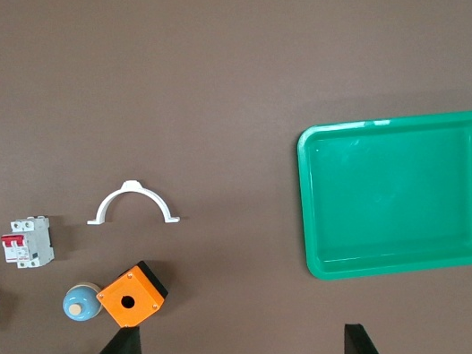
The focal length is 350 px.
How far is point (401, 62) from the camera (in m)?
0.579
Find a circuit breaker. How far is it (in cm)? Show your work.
Position in the image: (27, 246)
Edge pixels: (23, 219), (30, 267)
Size in pixels = √((30 - 23)² + (267 - 219)²) = 49 px
Actual size ≈ 7.8 cm
Depth = focal length · actual size / size in pixels = 350 · 7.8 / 49 = 55.7 cm
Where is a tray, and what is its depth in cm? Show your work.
Position in the image: (398, 190)
Edge pixels: (392, 119), (407, 269)
Size in pixels = √((407 - 392)² + (269 - 119)²) = 151 px
Actual size ≈ 26.0 cm
Depth = focal length · actual size / size in pixels = 350 · 26.0 / 151 = 60.3 cm
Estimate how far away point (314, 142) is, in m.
0.590
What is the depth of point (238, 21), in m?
0.559
